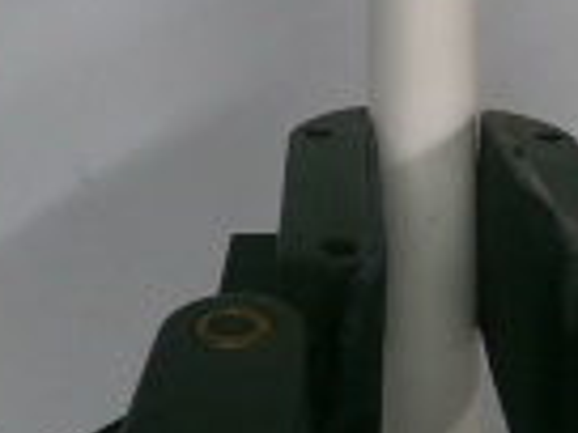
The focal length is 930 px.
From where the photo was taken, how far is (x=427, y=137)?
0.090 meters

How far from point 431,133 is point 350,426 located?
0.097 feet

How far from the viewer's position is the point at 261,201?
0.450 ft

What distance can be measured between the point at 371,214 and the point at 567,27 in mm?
74

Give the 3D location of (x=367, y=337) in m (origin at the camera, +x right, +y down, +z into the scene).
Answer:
(0.007, 0.010, 0.078)

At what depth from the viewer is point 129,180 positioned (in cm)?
13.7

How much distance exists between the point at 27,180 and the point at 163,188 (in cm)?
1.9

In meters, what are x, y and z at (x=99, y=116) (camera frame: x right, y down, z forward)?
(-0.027, -0.015, 0.138)

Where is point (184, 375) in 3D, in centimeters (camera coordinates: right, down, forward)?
(-0.7, 1.1, 6.8)

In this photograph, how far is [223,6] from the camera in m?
0.140

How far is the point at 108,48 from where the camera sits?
13.9cm

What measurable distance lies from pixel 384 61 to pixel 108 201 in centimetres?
5.9

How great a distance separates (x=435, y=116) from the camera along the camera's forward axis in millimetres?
90

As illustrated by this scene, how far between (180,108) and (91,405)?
4.4 cm

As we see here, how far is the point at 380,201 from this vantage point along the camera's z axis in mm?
86

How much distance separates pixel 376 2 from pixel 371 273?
1.20 inches

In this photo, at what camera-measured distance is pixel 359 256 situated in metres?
0.077

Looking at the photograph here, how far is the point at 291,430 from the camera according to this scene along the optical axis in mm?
62
